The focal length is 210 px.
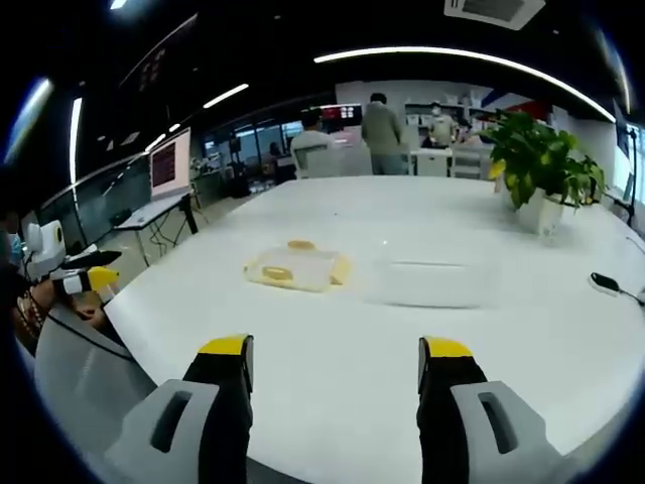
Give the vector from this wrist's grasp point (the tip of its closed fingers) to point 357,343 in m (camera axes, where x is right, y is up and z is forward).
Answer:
(0.021, -0.062, 0.109)

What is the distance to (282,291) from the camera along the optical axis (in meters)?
0.342

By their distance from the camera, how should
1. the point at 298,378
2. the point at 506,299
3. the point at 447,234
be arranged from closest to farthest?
1. the point at 298,378
2. the point at 506,299
3. the point at 447,234

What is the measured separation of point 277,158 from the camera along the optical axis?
4.797 m

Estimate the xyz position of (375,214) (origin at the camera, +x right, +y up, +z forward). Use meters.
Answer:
(0.128, 0.090, 0.596)

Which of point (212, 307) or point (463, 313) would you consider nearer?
point (463, 313)

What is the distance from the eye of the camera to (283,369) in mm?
213

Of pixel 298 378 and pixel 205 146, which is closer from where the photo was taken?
pixel 298 378

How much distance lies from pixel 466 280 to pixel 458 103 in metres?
6.160

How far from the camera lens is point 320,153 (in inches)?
58.06

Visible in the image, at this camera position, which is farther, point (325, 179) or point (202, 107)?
point (202, 107)

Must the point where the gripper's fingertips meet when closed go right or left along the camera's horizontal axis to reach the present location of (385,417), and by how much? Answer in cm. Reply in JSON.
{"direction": "right", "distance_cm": 4.1}

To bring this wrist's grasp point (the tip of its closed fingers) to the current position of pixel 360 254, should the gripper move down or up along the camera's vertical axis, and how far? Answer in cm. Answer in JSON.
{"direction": "up", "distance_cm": 3.8}

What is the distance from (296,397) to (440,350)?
0.556ft

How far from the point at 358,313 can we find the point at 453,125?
4732 mm

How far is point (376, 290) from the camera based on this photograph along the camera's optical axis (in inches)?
12.45

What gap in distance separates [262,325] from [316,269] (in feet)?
0.453

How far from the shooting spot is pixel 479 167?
2296 mm

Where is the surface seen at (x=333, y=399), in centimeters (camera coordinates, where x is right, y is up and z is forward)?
(0.3, -15.6, 17.5)

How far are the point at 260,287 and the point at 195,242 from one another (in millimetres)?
412

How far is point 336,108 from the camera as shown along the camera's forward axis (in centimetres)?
286.2

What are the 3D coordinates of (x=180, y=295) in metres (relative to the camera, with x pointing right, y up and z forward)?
(-0.308, -0.103, 0.353)

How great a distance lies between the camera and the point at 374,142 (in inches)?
92.48

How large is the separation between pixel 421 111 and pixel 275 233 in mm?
5683

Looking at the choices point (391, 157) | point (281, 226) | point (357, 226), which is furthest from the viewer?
point (391, 157)

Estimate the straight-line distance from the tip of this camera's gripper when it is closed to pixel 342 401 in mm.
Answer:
110

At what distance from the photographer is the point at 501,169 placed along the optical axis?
38.3 centimetres
